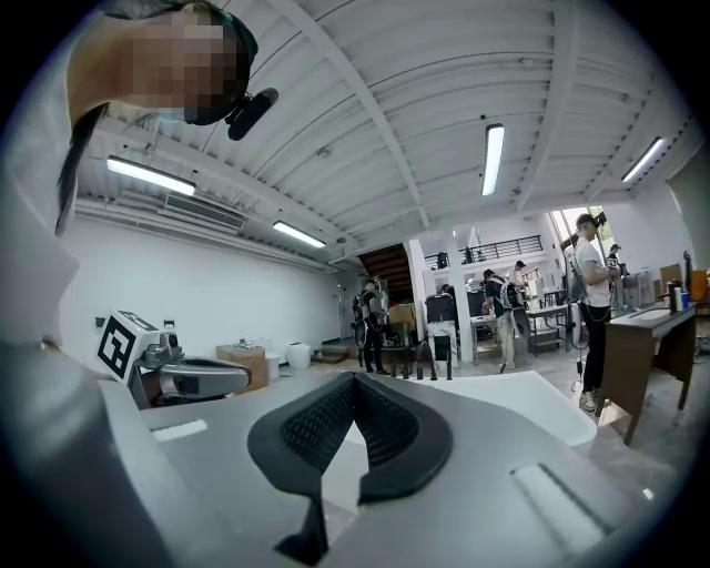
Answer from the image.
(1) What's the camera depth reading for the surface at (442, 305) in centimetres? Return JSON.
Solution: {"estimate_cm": 306}
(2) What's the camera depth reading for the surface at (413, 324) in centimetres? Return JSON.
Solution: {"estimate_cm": 322}
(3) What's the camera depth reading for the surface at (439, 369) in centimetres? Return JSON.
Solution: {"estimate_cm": 244}
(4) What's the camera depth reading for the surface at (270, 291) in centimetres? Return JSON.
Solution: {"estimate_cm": 345}
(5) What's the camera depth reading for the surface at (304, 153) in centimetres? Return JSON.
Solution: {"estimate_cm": 154}
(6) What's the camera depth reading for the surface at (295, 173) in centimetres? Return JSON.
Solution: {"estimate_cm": 180}
